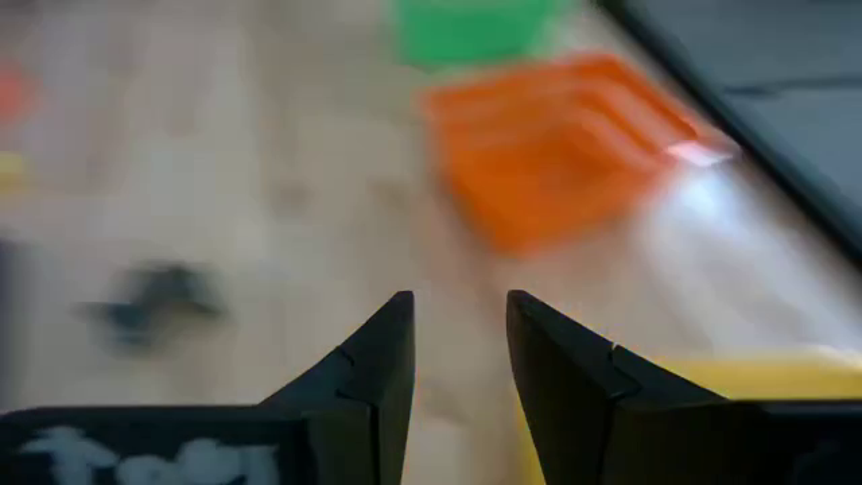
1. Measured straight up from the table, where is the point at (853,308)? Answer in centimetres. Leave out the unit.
0
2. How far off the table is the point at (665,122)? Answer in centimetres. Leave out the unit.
4
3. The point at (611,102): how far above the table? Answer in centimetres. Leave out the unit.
3
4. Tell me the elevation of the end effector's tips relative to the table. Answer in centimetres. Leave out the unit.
13
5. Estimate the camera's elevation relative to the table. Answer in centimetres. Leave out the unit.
22
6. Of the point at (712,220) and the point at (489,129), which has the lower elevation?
point at (712,220)
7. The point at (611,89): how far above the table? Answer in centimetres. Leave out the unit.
4
